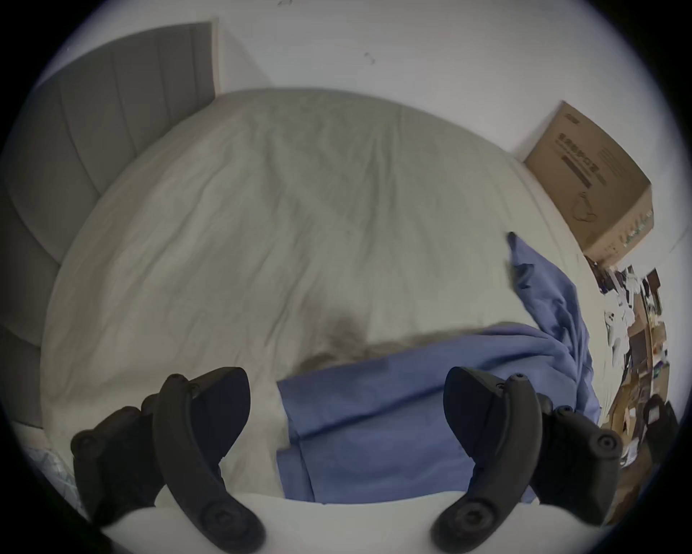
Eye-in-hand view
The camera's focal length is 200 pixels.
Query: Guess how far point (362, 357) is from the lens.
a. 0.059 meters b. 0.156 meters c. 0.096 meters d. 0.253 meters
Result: b. 0.156 meters
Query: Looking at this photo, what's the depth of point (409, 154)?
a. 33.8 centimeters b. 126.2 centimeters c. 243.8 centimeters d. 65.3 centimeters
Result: a. 33.8 centimeters
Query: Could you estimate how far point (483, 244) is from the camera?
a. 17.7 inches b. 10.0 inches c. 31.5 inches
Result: b. 10.0 inches
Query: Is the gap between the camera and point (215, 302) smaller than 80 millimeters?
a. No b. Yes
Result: a. No
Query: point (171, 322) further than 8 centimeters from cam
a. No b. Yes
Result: b. Yes
